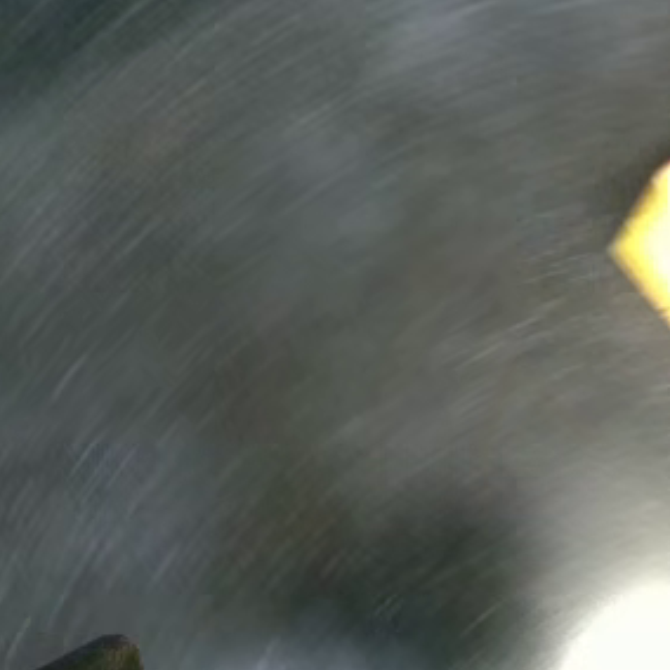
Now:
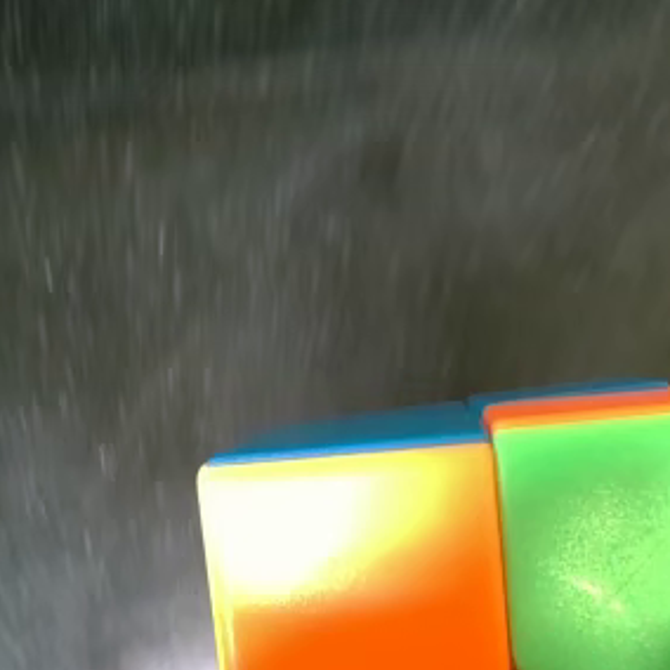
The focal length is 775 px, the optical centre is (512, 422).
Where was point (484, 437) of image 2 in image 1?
moved
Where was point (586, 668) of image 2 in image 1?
moved
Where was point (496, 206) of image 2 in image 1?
out of view
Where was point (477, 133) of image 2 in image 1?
out of view
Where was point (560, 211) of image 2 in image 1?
out of view
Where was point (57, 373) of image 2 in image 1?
[247, 111]
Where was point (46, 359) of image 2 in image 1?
[235, 105]
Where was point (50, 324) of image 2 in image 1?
[228, 81]
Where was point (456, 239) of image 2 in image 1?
out of view
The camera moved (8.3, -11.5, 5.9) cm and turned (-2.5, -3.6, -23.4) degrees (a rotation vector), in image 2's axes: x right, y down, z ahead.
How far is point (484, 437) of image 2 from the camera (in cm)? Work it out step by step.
Same point in image 1: it moved, so can't triangulate
Depth by eye ~ 7.6 cm
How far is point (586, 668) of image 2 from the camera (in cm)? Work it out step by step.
Same point in image 1: it moved, so can't triangulate
Depth by eye ~ 7.6 cm
